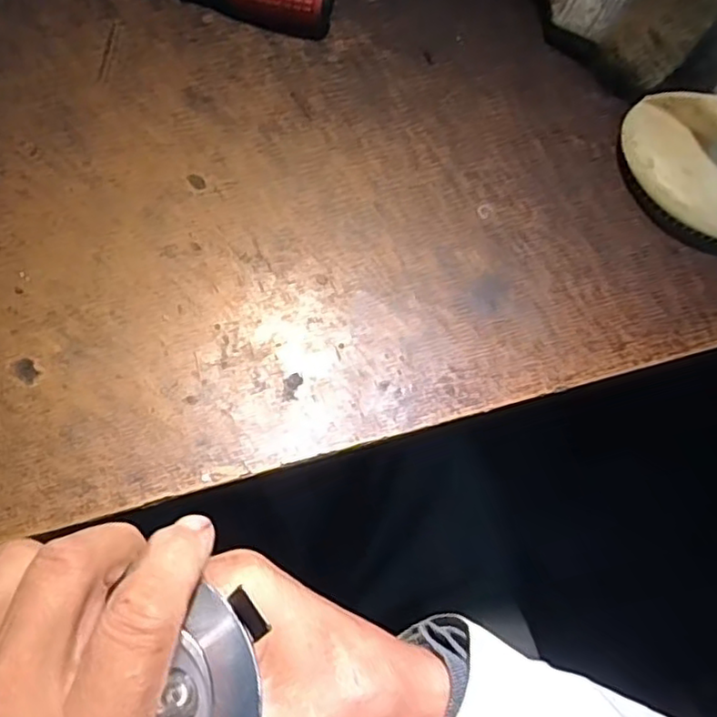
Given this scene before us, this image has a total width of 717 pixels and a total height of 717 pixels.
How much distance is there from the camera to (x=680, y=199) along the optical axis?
36.4 cm

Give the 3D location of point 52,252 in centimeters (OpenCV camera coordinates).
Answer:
(-14.8, -5.1, 30.6)

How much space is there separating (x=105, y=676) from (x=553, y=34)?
401 millimetres

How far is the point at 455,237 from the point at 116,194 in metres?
0.172

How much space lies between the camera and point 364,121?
0.367m

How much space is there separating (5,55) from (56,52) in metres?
0.027

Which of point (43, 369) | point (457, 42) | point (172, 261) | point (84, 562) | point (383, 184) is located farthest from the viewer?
point (457, 42)

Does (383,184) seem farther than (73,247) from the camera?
Yes

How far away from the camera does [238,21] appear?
14.84 inches

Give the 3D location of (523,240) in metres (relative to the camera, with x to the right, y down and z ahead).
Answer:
(0.081, -0.059, 0.357)

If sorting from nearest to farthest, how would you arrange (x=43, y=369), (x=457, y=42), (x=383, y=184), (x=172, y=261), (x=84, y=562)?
(x=84, y=562) < (x=43, y=369) < (x=172, y=261) < (x=383, y=184) < (x=457, y=42)

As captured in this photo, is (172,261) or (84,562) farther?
(172,261)

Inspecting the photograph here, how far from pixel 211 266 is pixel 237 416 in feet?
0.254

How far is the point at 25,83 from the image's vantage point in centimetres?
33.9

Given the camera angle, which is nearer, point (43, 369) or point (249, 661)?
point (249, 661)

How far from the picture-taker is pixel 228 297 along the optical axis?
1.030ft

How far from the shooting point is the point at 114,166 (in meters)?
0.330

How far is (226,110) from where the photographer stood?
355mm

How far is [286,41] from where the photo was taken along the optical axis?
0.378 metres

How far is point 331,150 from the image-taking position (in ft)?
1.170

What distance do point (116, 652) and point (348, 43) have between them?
0.341 m

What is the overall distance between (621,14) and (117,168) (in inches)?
11.05

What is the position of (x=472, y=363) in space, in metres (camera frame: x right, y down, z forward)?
(0.052, 0.003, 0.324)
